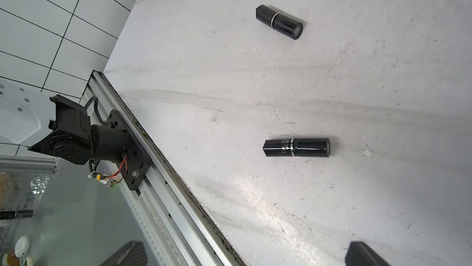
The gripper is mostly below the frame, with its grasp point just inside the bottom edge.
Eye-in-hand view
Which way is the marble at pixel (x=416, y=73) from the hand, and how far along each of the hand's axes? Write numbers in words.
seventeen centimetres right, four centimetres up, fifteen centimetres forward
